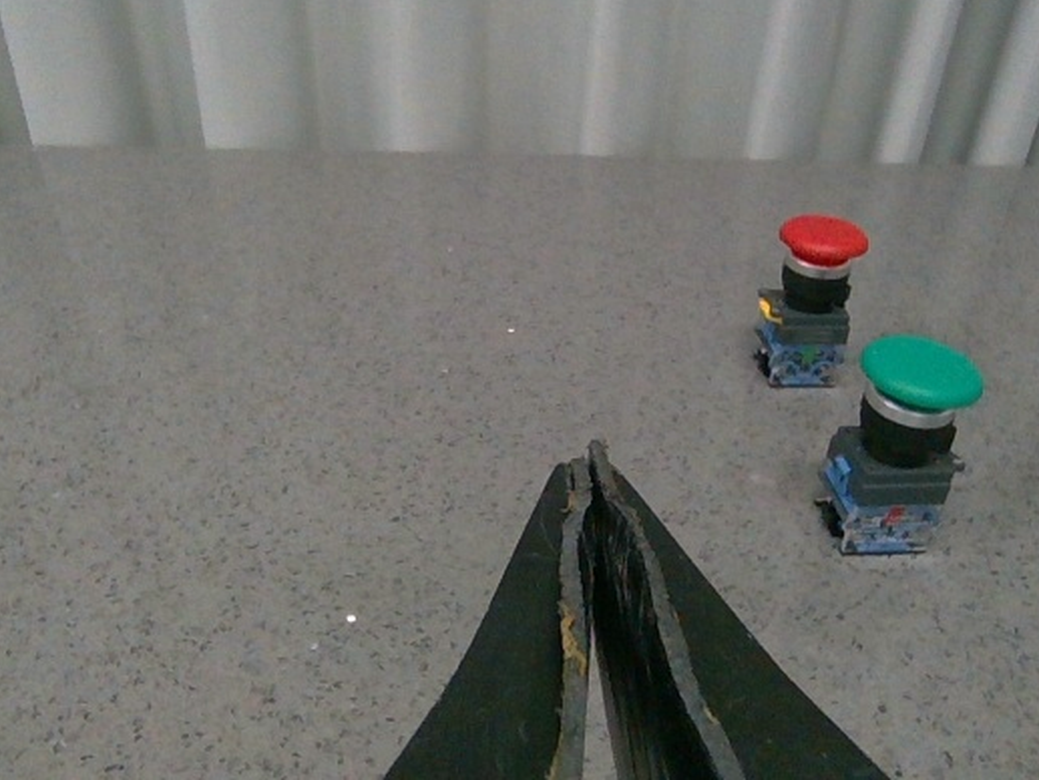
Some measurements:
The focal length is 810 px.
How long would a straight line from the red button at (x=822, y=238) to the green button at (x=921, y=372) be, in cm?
10.6
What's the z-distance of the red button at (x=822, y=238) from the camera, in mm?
353
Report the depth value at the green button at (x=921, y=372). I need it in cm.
26.0
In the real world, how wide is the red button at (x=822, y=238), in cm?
3.5
